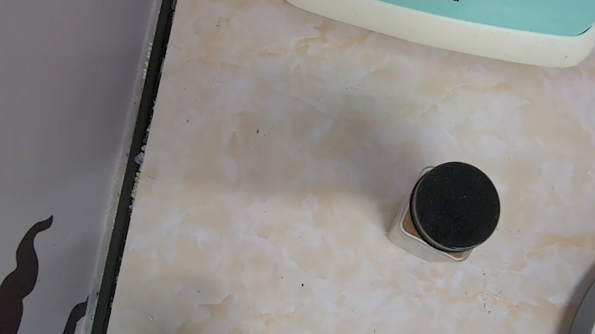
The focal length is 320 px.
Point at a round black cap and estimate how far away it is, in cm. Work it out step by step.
Position in the image: (454, 206)
Edge pixels: (416, 229), (493, 185)
Apparent span = √((493 - 416)² + (229 - 185)²) = 89 px
Real span ≈ 4.4 cm
Distance from the camera = focal length × real span / apparent span = 320 × 4.4 / 89 = 15.8 cm
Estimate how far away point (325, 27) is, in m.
0.295
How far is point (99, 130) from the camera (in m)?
0.296
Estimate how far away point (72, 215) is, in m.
0.278
